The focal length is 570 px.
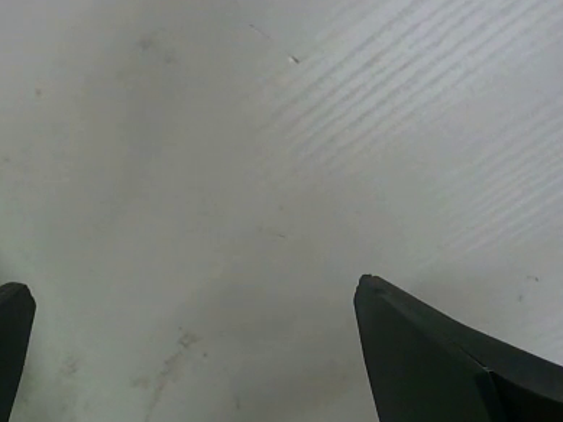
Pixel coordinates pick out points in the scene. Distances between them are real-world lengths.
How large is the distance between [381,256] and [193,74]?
0.353 feet

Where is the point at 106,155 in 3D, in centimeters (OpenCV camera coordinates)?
(-8.0, -2.6, 25.3)

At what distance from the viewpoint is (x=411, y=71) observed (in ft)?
0.713

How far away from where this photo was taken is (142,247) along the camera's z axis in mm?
251

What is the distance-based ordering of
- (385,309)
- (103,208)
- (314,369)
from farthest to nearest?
(103,208), (314,369), (385,309)

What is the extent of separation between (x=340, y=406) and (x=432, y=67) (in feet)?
0.445

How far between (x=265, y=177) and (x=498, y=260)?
0.302 feet

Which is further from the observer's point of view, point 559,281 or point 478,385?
point 559,281

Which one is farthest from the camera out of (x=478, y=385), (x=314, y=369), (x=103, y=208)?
(x=103, y=208)

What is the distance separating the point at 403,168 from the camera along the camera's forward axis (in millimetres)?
220

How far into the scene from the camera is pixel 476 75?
212 millimetres

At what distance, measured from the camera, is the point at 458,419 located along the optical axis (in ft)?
0.296

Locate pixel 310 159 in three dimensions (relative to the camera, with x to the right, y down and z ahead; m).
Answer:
(0.011, -0.020, 0.229)

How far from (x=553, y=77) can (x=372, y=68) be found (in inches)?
2.38

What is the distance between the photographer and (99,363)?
0.858 feet

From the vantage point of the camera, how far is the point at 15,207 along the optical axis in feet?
0.882

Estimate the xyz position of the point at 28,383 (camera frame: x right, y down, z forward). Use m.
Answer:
(-0.128, 0.088, 0.274)

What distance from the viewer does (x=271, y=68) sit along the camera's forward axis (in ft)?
0.758

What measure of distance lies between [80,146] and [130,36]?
5.5 centimetres

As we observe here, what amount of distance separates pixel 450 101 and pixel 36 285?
20.4 centimetres

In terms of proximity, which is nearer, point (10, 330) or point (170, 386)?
point (10, 330)

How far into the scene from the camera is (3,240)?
27.2 centimetres

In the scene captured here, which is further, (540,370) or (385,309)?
(385,309)
